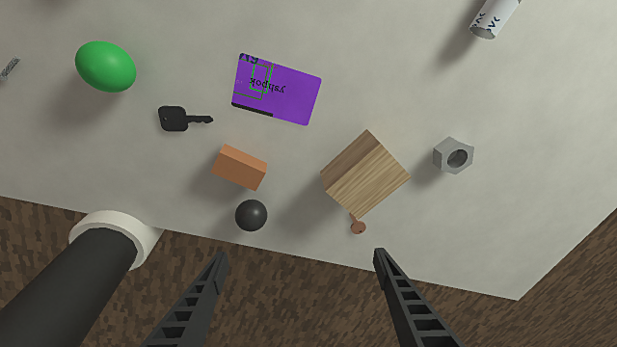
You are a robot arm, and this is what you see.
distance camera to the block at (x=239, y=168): 277 mm.
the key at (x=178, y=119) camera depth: 270 mm.
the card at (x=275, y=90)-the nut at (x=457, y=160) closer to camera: The card.
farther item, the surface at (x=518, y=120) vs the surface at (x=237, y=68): The surface at (x=518, y=120).
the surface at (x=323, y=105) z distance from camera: 280 mm.
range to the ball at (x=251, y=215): 296 mm.
